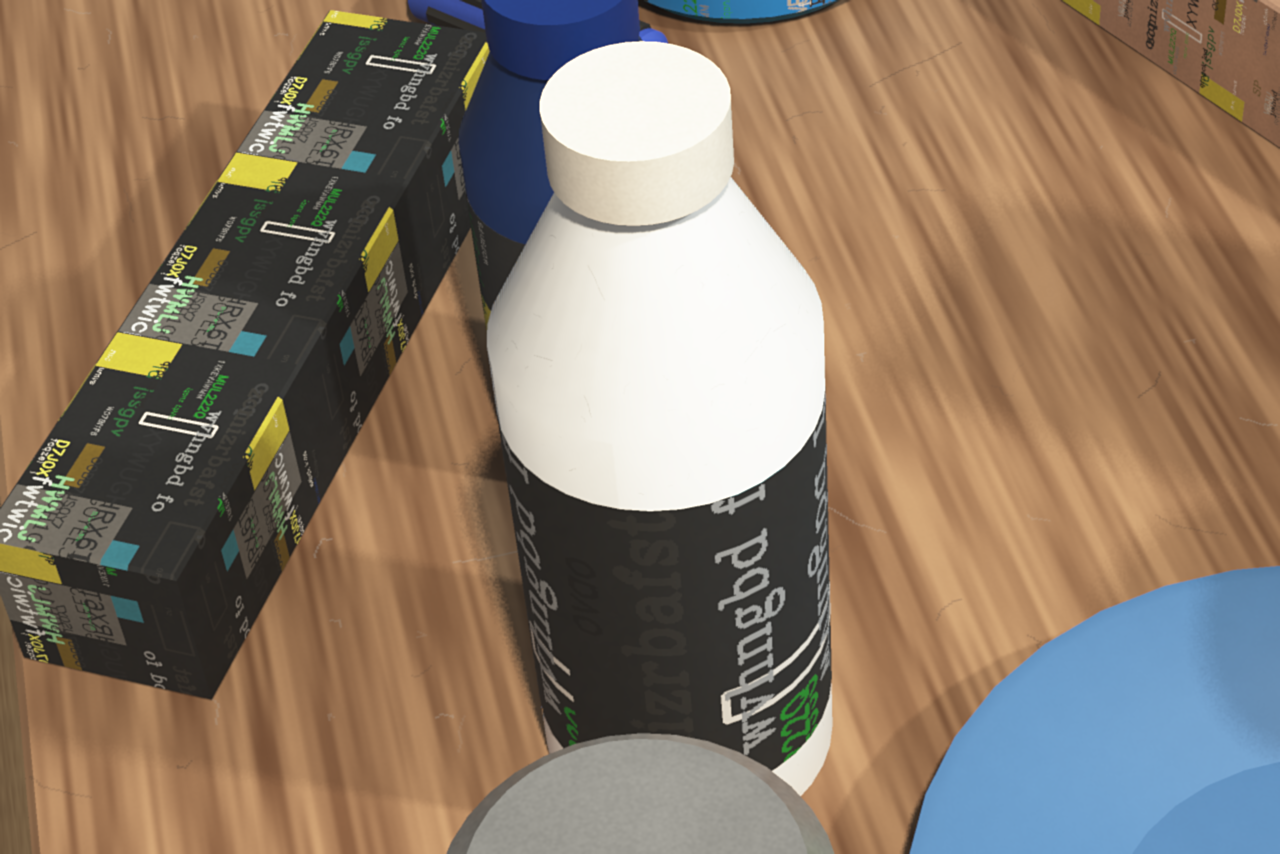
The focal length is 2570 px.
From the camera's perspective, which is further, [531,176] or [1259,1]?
[1259,1]

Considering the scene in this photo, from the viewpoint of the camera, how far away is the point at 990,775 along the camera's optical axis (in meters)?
0.481

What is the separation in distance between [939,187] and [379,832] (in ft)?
0.731

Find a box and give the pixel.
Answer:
[246,365]

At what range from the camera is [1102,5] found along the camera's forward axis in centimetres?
66.0

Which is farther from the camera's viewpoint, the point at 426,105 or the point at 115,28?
the point at 115,28

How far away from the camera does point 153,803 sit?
510mm

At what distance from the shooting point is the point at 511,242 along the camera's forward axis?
51.3 centimetres

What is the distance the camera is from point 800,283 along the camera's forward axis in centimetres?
43.1

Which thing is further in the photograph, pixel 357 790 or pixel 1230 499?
pixel 1230 499

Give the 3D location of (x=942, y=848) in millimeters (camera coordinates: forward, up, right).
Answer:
(468, -77, 55)

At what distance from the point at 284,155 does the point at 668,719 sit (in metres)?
0.189

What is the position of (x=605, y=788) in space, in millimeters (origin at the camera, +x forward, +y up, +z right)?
(339, -48, -5)

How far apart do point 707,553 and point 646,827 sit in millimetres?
107

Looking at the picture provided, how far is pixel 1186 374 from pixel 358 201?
19.0 centimetres

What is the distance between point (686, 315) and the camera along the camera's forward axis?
1.346ft

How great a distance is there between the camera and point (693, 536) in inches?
17.04

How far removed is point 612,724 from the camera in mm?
473
